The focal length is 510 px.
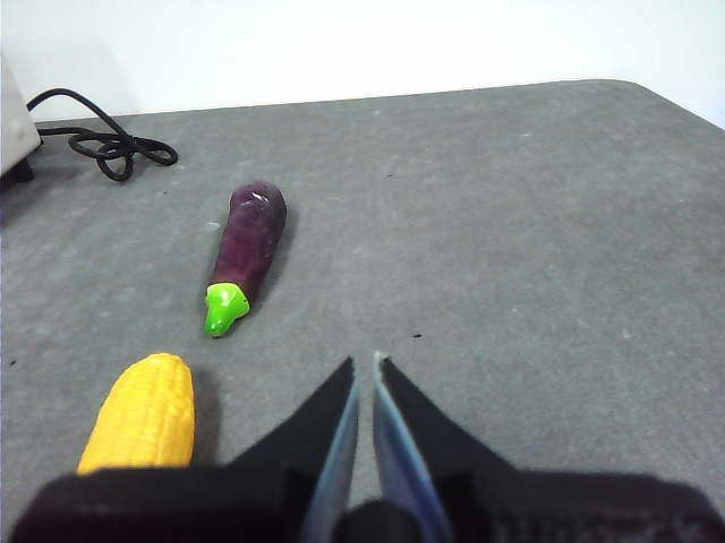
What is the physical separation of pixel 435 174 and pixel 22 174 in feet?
1.422

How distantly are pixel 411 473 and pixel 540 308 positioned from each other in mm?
269

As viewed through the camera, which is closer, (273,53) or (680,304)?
(680,304)

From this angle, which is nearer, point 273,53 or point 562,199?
point 562,199

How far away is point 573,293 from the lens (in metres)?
0.342

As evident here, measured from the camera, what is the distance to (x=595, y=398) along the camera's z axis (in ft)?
0.883

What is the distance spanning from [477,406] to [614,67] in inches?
26.08

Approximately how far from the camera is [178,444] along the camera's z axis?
0.222 metres

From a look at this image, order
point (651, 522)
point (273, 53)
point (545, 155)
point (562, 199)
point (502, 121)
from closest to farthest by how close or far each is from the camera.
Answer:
point (651, 522) < point (562, 199) < point (545, 155) < point (502, 121) < point (273, 53)

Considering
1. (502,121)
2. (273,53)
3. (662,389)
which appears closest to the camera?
(662,389)

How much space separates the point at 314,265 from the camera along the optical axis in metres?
0.385

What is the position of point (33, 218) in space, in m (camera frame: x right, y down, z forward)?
(-0.309, -0.046, 0.468)

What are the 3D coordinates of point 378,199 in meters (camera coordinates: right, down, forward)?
(0.007, -0.065, 0.471)

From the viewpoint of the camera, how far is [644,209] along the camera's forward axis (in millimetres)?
430

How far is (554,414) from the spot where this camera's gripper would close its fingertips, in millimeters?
166

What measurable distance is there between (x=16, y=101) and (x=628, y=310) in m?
0.590

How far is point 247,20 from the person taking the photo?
0.665 m

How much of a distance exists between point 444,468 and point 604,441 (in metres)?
0.204

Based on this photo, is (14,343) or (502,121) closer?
(14,343)

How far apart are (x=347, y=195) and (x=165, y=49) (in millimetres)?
385

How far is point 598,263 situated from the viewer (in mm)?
369

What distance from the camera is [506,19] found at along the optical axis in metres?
0.689

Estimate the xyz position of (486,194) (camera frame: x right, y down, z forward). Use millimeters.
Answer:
(106, -70, 469)

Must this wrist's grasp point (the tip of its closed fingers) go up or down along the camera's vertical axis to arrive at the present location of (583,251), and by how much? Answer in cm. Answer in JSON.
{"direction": "up", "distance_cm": 3.9}

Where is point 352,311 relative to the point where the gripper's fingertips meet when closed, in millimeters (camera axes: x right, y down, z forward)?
(-12, 2, 203)

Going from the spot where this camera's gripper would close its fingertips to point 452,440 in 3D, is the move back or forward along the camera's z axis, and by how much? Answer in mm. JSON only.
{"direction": "back", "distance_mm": 46}

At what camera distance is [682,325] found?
31.2cm
